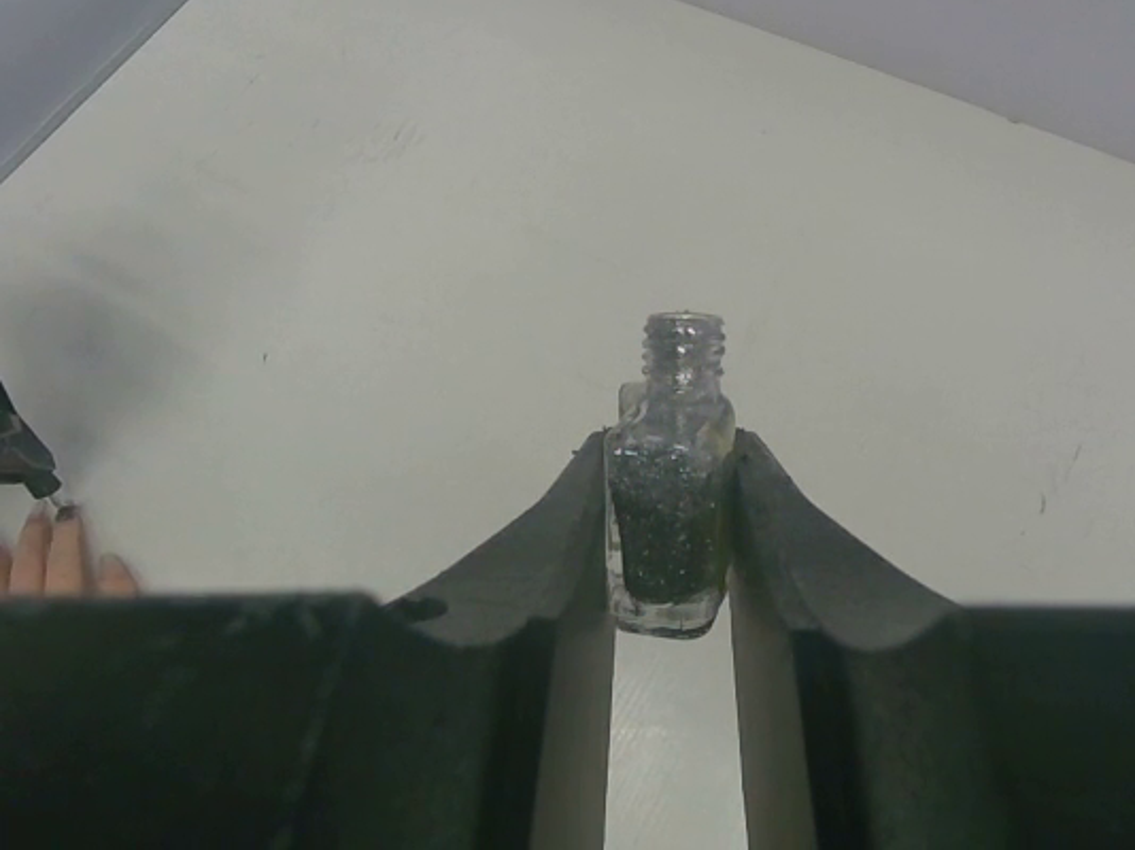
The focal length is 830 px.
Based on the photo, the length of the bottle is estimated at 4.7 centimetres.
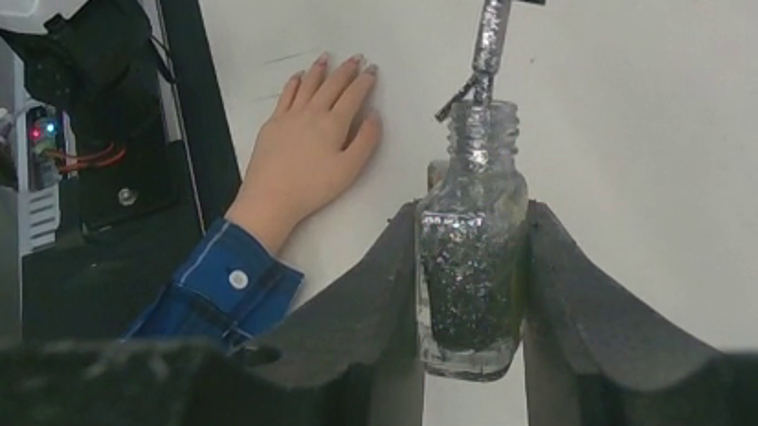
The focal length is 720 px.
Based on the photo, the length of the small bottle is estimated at 4.5 centimetres.
